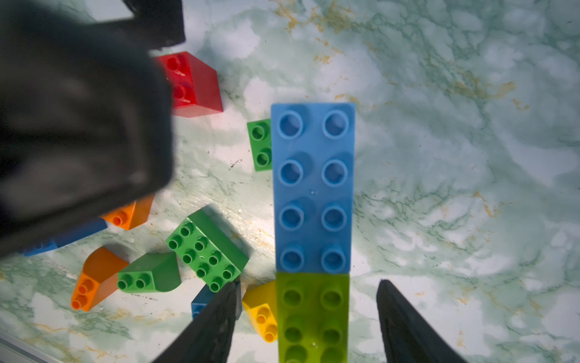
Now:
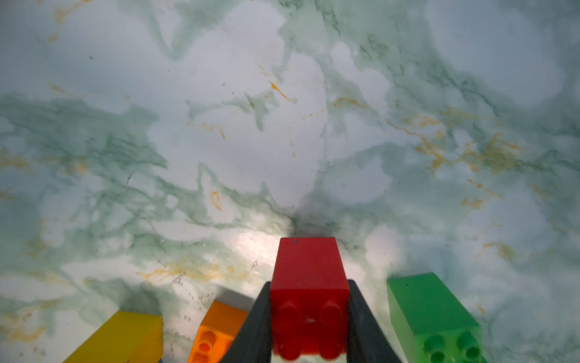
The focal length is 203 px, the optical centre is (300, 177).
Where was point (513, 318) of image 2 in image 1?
[368, 166]
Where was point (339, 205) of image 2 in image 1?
[223, 60]
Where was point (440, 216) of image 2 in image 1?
[299, 70]
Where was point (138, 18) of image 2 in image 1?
out of view
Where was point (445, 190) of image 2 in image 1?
[301, 47]
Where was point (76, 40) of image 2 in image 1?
out of view
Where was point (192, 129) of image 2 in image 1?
out of view
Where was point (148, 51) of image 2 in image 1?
out of view
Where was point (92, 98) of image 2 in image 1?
out of view
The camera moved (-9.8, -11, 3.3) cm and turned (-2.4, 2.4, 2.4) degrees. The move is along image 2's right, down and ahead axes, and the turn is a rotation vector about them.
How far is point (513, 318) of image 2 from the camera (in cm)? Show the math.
Match in image 1: (368, 166)
Lens distortion: small, but non-square pixels can throw off triangulation
Estimated depth ≈ 14.0 cm
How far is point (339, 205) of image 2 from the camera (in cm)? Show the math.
Match in image 1: (223, 60)
Lens distortion: small, but non-square pixels can throw off triangulation
Estimated depth ≈ 12.6 cm
